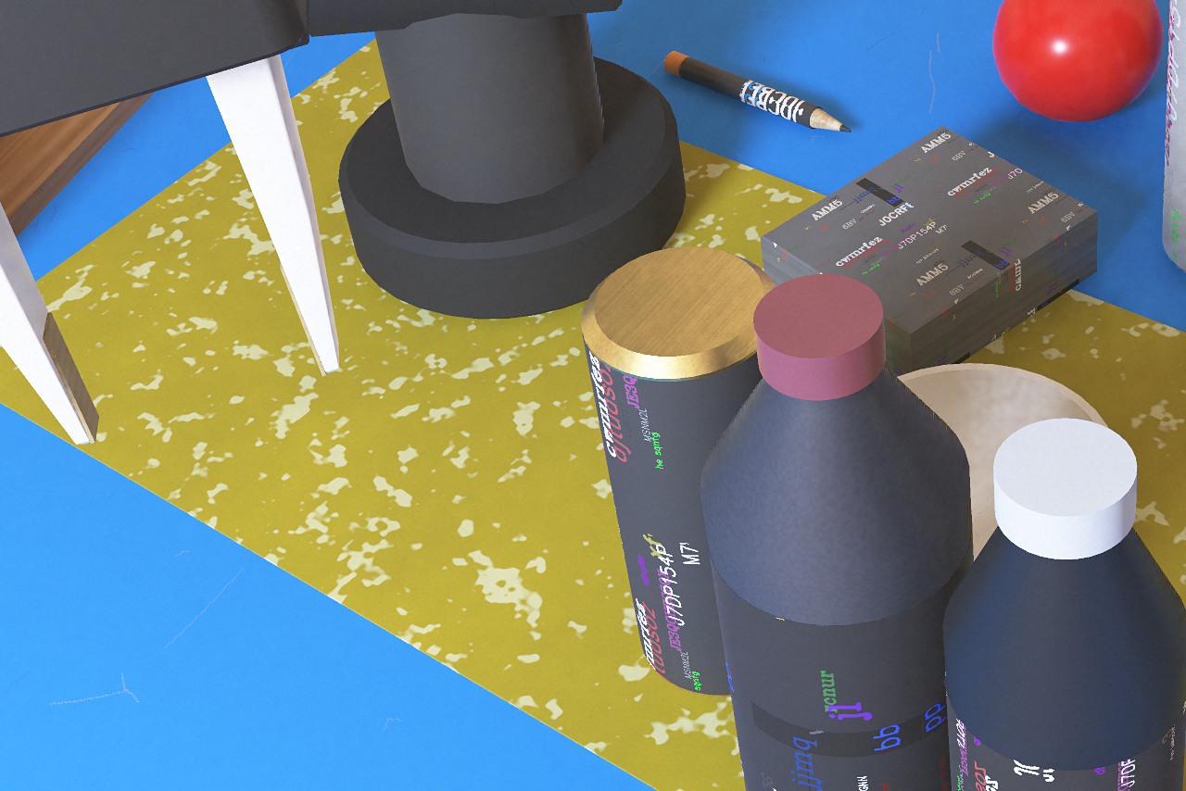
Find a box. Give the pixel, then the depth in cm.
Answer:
(942, 246), 76.6 cm

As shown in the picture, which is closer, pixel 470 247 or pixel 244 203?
pixel 470 247

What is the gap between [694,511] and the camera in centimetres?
61.3

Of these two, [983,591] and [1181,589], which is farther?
[1181,589]

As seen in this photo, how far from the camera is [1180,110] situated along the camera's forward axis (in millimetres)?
737

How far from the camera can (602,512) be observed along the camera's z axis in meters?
0.73

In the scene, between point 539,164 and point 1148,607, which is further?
point 539,164

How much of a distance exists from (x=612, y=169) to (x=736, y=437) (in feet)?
0.92

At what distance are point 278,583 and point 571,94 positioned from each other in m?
0.20

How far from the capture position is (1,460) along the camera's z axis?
797 millimetres

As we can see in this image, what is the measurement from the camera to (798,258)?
0.77m

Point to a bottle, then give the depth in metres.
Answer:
[1066,629], 0.491 metres

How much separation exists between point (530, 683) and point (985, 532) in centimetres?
14.7

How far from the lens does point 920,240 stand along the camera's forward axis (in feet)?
2.52

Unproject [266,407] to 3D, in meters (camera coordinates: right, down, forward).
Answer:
(-0.115, 0.004, 0.797)

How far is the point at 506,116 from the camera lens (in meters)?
0.78

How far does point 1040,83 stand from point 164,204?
1.121 feet

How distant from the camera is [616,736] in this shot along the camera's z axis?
665 mm

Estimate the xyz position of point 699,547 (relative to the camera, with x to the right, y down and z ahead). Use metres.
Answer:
(0.029, 0.042, 0.623)
